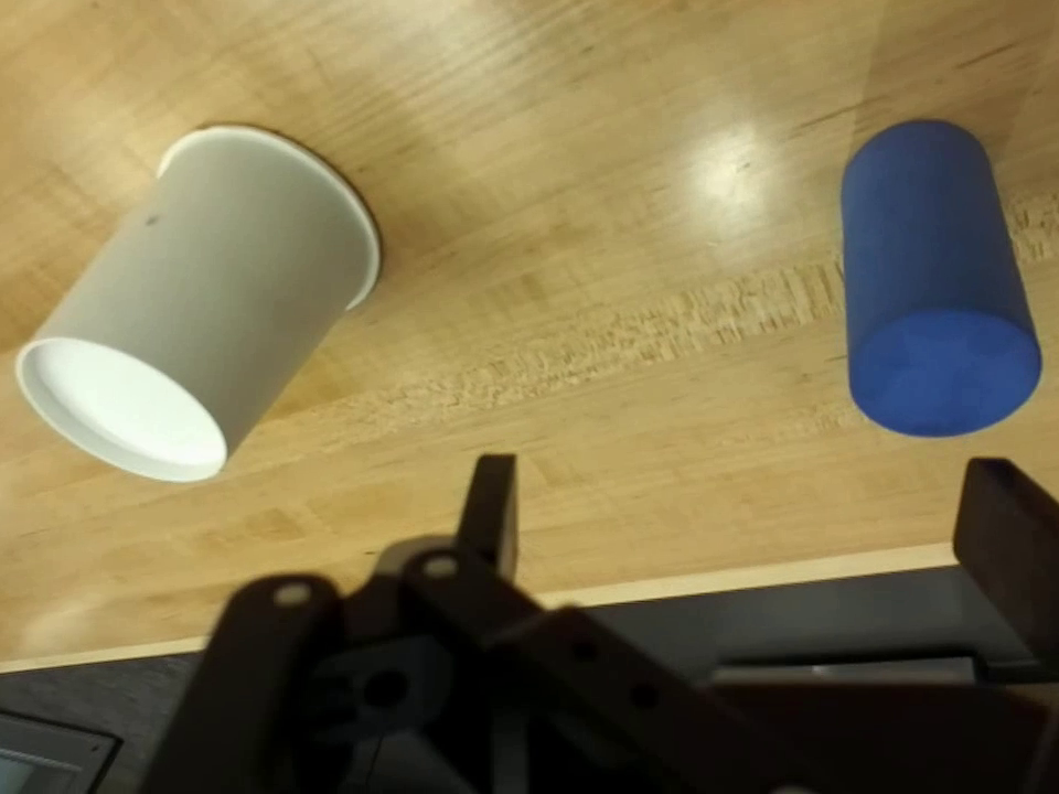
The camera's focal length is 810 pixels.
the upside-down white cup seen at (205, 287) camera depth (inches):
8.6
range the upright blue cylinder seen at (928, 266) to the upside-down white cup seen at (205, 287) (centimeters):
18.1
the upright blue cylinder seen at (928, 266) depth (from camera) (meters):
0.166
